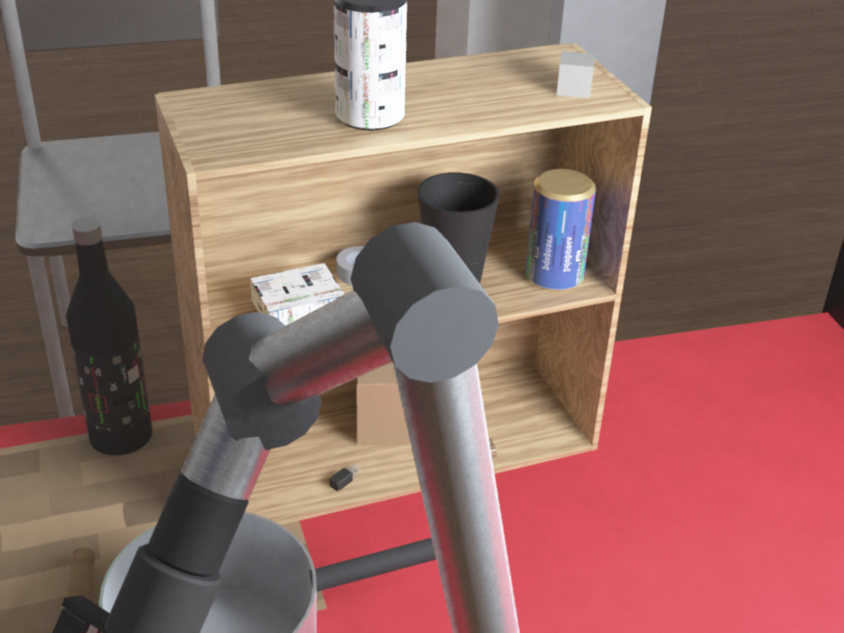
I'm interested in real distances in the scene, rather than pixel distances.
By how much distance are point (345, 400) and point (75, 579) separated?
406mm

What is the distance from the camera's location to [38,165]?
2.33 meters

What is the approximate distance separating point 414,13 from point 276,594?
341.3 cm

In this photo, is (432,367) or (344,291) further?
(344,291)

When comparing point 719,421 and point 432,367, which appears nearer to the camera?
point 432,367

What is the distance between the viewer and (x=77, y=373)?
1.32 metres

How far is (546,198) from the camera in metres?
1.21

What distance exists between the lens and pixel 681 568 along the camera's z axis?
1259 millimetres

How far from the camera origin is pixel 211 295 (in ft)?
4.10

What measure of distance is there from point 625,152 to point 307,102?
0.33 meters

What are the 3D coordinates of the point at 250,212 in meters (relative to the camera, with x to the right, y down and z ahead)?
(-0.186, -0.113, 1.245)

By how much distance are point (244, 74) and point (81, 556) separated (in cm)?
281.2

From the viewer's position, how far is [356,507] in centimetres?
132.0

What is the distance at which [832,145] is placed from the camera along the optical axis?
3.51m

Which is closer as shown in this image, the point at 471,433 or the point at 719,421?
the point at 471,433

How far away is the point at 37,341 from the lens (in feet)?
8.54

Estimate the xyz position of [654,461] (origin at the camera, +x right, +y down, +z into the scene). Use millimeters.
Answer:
(283, 177, 1397)
